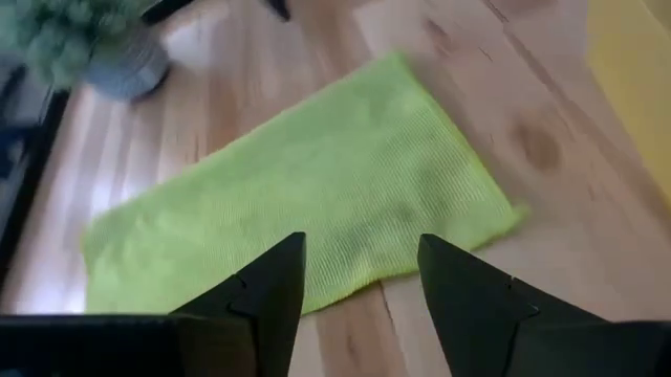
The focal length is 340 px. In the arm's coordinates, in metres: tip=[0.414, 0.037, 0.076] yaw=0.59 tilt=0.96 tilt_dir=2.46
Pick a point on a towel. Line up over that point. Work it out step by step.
Towel: pixel (316, 199)
Spot straight below the gripper: (418, 305)
Gap right in the image ~ -0.058 m
Gap up in the image ~ 0.073 m
Image right, in the arm's axes = (cos(yaw), sin(yaw)) = (cos(0.59), sin(0.59)) = (0.831, 0.556)
Image up, in the arm's axes = (-sin(yaw), cos(yaw)) = (-0.556, 0.831)
Move = gap right * image right + gap up * image up = -0.058 * (0.831, 0.556) + 0.073 * (-0.556, 0.831) = (-0.089, 0.028) m
New position = tip + move = (0.414, 0.037) + (-0.089, 0.028) = (0.325, 0.065) m
Length of the move = sqrt((-0.089)**2 + 0.028**2) = 0.093 m
Lined up before moving (within 0.02 m)? 0.093 >= 0.02, so no
